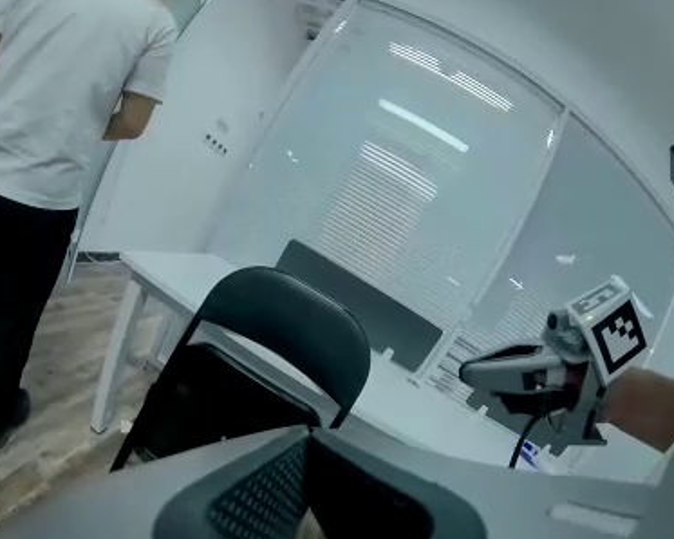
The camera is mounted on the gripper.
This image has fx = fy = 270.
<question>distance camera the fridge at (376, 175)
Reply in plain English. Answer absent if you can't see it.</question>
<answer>absent</answer>
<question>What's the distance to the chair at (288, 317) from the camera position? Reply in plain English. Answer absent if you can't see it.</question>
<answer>About 23.1 inches.</answer>
